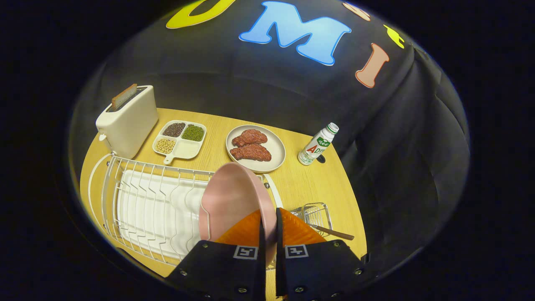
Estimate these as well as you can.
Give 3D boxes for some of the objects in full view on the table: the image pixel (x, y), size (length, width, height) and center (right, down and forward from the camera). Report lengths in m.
1. white divided plate: [186, 149]; [0.184, 0.149, 0.016]; [-0.280, -0.024, 0.345] m

